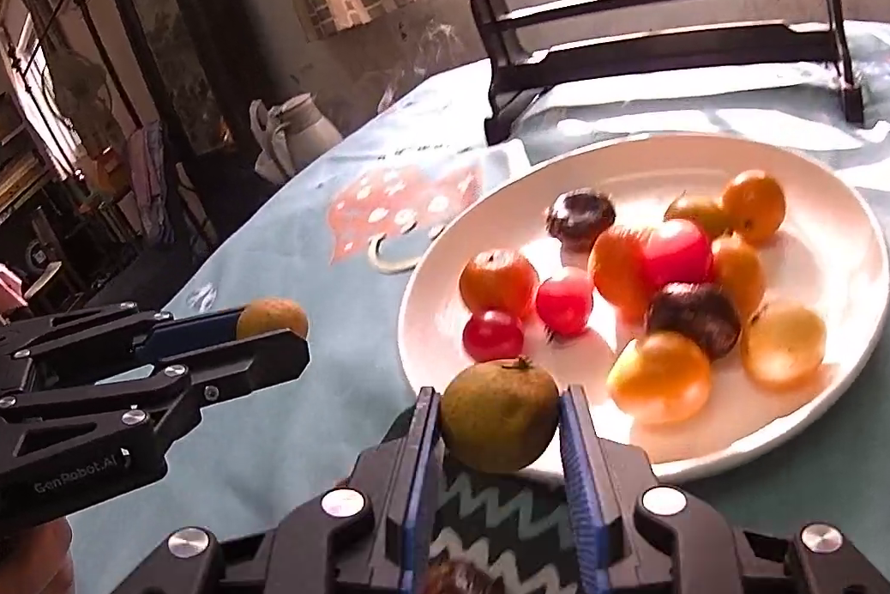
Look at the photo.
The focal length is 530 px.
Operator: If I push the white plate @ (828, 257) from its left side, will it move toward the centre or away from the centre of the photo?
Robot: away from the centre
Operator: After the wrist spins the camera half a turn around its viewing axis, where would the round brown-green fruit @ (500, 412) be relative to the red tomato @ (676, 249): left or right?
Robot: right
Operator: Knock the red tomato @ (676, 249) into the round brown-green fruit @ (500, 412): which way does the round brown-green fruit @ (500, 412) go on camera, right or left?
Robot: left
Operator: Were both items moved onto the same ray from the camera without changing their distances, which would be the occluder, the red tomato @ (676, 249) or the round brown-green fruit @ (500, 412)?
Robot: the round brown-green fruit
